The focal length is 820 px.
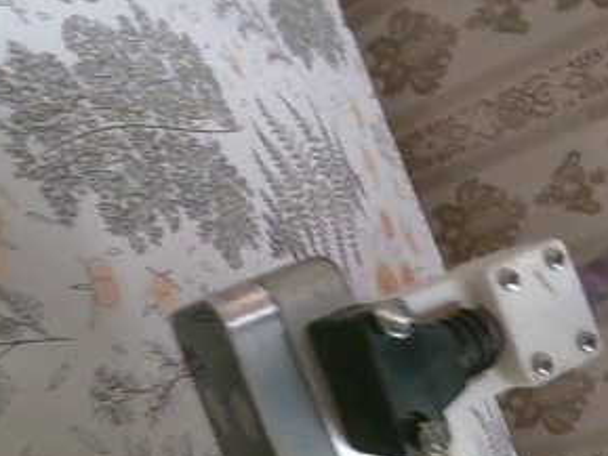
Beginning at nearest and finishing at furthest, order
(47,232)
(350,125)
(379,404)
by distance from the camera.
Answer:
1. (379,404)
2. (47,232)
3. (350,125)

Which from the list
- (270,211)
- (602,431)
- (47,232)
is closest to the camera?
(47,232)

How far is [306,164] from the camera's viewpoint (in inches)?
16.71

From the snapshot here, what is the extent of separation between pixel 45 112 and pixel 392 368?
161 millimetres

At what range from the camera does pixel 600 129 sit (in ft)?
1.993

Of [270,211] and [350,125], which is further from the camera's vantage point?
[350,125]

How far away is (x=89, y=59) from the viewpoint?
0.907 feet

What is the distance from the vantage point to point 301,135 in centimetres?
43.4

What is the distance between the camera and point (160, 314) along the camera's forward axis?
25.7 cm

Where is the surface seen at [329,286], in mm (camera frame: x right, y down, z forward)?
(4, 9, 131)

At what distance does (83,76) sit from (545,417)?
0.487 m

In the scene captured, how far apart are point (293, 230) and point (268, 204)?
20mm

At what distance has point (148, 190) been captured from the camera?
278 mm

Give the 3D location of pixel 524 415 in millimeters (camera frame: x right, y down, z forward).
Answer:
(170, 145, 641)

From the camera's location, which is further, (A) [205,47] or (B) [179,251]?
(A) [205,47]

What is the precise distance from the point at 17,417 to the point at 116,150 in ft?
0.364

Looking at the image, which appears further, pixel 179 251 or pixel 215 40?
pixel 215 40

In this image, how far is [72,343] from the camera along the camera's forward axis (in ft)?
0.701

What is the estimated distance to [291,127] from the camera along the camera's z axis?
1.400ft

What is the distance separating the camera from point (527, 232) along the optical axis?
2.072 ft

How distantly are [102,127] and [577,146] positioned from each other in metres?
0.433

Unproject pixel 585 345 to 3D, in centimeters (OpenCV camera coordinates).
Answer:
(4.4, 1.9, 13.3)

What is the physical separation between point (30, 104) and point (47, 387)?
0.287ft
